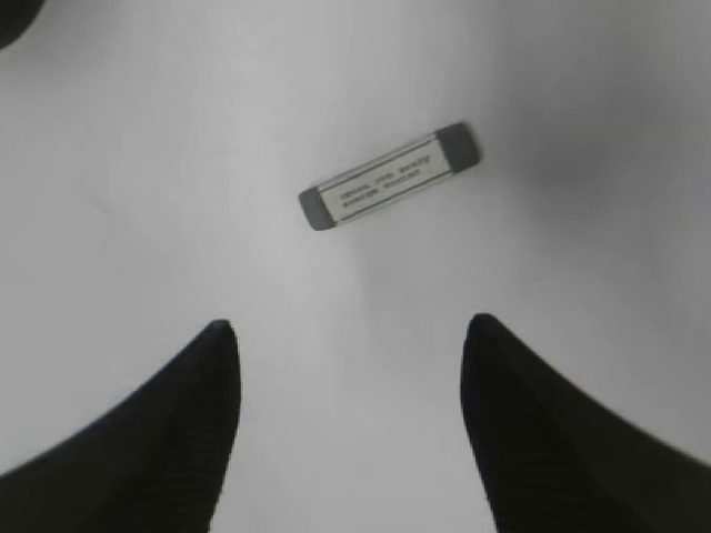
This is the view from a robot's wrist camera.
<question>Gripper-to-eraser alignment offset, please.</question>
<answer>In the wrist camera view, aligning the jaws with the eraser takes a move of 14 millimeters right and 20 millimeters up.</answer>
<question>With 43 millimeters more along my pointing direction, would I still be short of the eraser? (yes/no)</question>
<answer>Yes.</answer>
